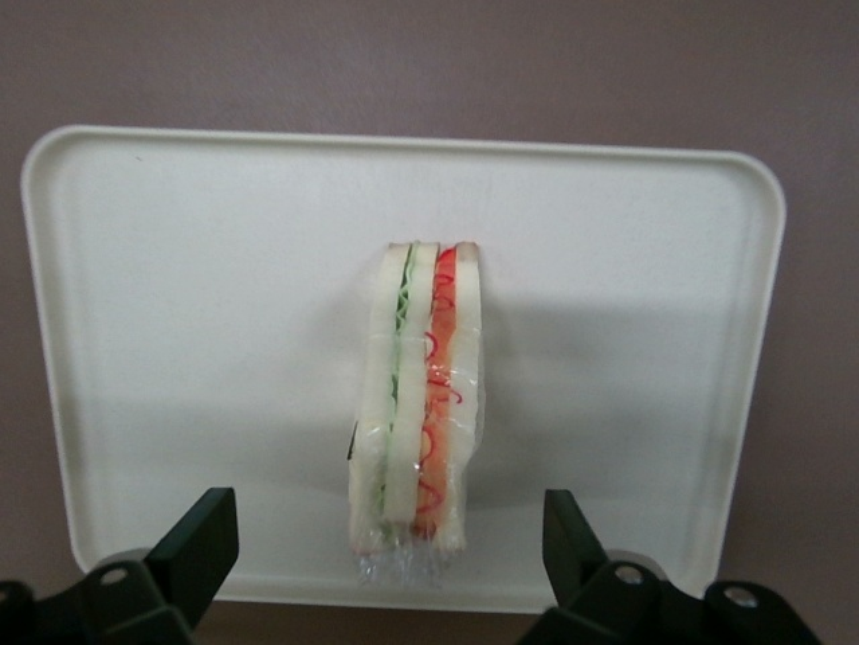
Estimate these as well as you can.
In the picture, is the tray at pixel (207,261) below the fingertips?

no

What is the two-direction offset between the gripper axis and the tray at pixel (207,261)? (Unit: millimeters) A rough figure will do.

left: 106 mm, then up: 69 mm

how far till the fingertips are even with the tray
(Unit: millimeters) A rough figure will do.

125 mm

